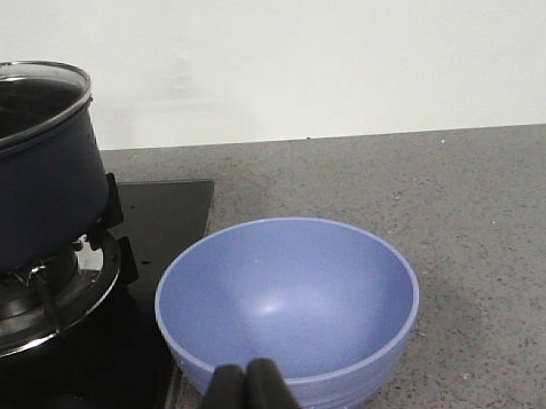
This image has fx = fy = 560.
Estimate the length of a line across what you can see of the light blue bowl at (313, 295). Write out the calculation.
Physical span ≈ 14.7 cm
Edges: (162, 279), (405, 343)
Span in pixels = √((405 − 162)² + (343 − 279)²) = 251 px
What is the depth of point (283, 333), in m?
0.386
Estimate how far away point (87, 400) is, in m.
0.361
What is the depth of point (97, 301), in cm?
42.7
